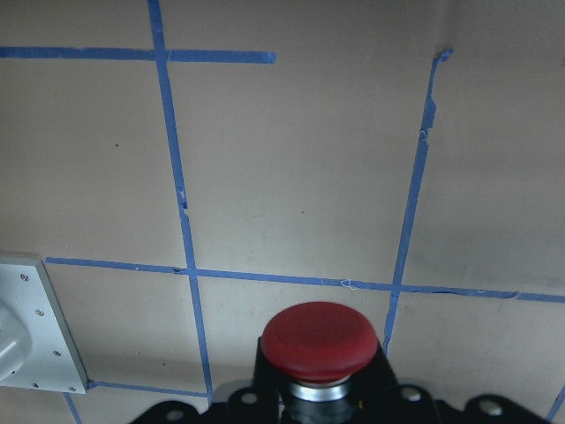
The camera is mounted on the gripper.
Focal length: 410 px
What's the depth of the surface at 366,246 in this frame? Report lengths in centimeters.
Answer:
Depth: 44 centimeters.
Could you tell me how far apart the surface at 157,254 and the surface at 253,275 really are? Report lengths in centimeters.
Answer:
I'd say 11 centimeters.
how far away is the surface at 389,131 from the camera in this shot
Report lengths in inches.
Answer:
The camera is 15 inches from the surface at 389,131.
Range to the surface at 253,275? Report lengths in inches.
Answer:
Looks like 19 inches.
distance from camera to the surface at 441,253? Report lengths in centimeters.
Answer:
That's 43 centimeters.
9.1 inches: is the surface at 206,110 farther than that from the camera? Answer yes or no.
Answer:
Yes
